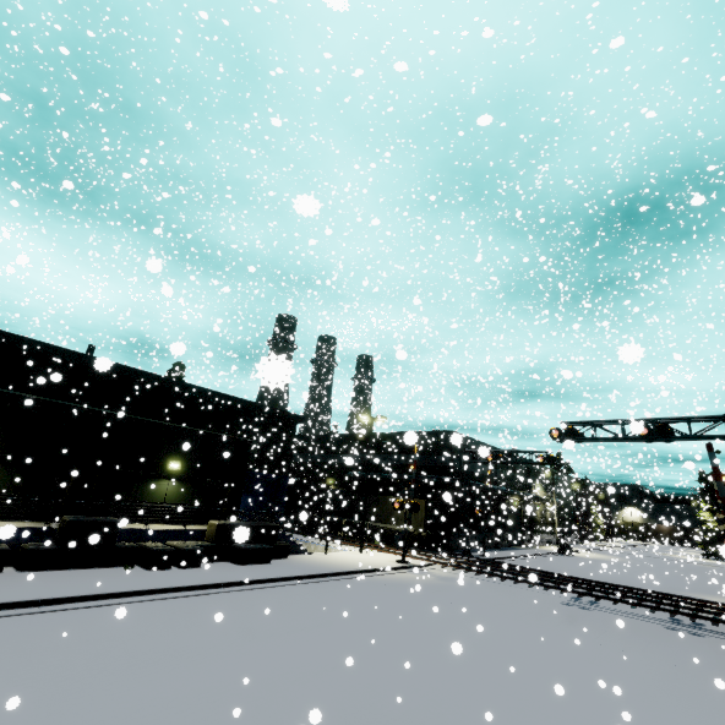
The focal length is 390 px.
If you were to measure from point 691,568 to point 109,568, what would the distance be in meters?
59.9

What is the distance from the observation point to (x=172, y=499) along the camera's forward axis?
20864mm

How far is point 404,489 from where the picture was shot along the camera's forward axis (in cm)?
2732

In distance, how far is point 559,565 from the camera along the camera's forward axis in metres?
36.2

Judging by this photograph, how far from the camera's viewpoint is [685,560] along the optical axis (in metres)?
59.9

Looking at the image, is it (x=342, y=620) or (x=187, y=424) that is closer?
(x=342, y=620)

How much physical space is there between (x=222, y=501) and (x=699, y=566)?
62.2 metres

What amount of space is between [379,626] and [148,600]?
7.80 m

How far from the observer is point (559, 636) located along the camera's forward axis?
1435 cm

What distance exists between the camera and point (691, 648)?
14.6 metres

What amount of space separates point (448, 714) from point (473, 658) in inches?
146

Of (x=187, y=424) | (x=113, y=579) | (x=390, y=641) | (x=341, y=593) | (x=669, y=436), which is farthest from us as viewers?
(x=187, y=424)

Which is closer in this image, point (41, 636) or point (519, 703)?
point (519, 703)

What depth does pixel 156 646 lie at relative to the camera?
32.0 feet

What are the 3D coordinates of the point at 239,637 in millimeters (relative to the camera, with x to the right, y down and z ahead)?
(-3438, 7673, 10894)

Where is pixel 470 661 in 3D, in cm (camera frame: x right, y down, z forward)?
(299, 834, 1099)

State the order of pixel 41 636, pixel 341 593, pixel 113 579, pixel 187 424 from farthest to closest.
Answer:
pixel 187 424 > pixel 341 593 > pixel 113 579 > pixel 41 636

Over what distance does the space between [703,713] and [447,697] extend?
6256 mm

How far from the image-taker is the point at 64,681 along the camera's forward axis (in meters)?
7.67

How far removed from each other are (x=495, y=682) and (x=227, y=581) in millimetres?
10642

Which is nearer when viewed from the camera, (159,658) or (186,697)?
(186,697)

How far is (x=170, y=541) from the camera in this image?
18.7 meters

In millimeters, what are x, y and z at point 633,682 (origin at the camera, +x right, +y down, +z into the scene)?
(7348, 8722, 10828)
